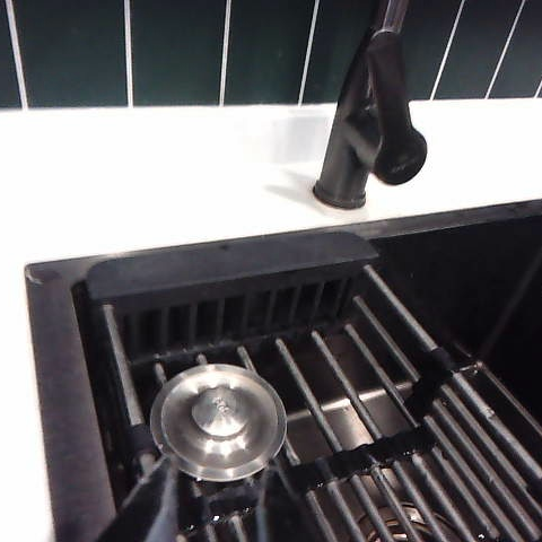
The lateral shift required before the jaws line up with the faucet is 0.082 m to the right.
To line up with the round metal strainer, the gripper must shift left.
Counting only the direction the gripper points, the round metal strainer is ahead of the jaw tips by 0.171 m.
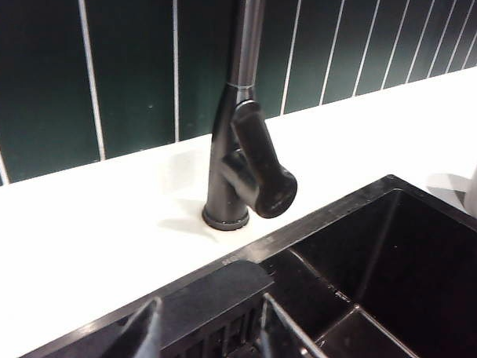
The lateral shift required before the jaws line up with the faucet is 0.009 m to the right.
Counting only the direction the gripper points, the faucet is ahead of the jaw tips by 0.182 m.
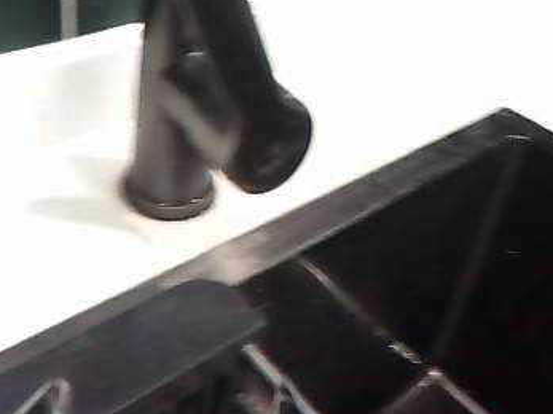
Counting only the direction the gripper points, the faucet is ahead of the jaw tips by 0.182 m.
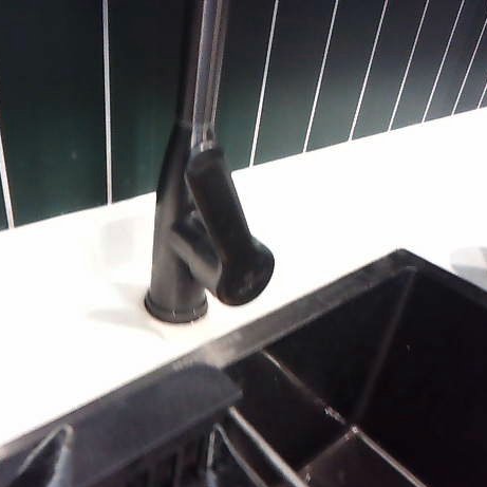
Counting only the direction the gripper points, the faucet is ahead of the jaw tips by 0.185 m.
